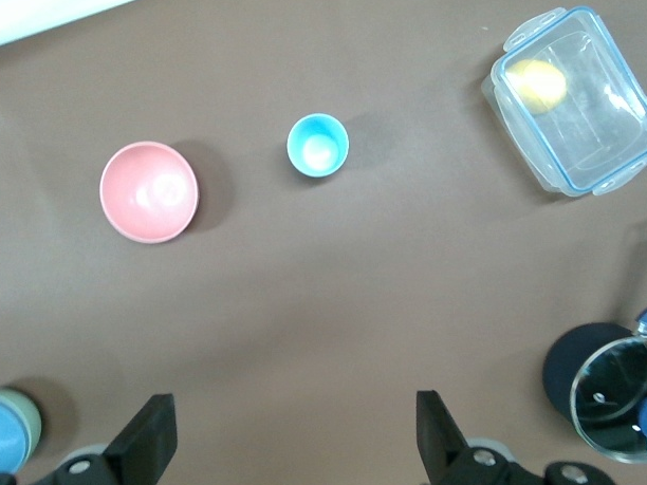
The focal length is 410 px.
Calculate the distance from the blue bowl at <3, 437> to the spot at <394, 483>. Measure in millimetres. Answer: 591 millimeters.
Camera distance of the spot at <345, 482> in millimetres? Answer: 632 millimeters.
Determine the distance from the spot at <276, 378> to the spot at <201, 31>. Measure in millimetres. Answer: 517 millimeters.
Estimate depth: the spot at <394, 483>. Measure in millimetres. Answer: 629 millimeters.
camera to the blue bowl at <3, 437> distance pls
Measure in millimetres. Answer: 597 millimeters.
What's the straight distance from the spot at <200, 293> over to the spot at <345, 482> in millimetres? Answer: 372 millimeters.
